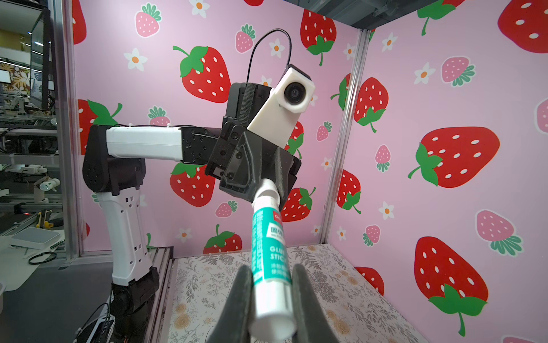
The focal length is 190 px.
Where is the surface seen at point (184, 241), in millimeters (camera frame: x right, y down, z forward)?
(-348, 273, 772)

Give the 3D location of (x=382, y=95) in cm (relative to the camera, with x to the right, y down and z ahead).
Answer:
(43.7, -26.6, 75.2)

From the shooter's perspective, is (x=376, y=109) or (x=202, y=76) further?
(x=376, y=109)

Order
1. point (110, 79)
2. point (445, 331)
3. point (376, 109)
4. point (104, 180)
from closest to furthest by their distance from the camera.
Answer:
point (104, 180) < point (445, 331) < point (110, 79) < point (376, 109)

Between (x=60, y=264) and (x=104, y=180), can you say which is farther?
(x=60, y=264)

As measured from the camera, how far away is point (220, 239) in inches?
32.40

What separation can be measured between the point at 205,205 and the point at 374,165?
69.1cm

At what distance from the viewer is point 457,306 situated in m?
0.495

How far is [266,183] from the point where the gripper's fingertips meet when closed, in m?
0.075

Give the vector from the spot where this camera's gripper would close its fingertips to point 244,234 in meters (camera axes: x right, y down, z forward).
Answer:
(-0.117, 0.226, 0.764)

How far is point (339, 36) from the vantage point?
80.5 cm

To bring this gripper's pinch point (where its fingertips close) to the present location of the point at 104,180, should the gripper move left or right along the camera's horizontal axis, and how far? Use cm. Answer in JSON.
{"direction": "left", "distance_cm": 31.3}

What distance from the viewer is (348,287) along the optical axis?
702 millimetres

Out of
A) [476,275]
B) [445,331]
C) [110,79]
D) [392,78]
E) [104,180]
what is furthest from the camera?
[392,78]

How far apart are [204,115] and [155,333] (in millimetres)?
601

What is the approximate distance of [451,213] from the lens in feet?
1.722

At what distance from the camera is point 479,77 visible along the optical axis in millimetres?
491

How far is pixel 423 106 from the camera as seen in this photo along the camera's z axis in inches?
24.03

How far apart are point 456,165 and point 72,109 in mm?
1108

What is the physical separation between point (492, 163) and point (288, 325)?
2.143ft

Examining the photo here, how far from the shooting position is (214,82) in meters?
0.688

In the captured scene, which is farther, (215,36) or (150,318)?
(215,36)

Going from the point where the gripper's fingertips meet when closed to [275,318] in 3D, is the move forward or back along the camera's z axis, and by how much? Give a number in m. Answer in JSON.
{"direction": "back", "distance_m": 0.025}

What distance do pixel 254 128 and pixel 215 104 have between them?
551 mm

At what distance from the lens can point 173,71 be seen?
0.640 metres

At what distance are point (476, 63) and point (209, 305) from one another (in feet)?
3.105

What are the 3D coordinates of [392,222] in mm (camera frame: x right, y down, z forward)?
(433, 179, 679)
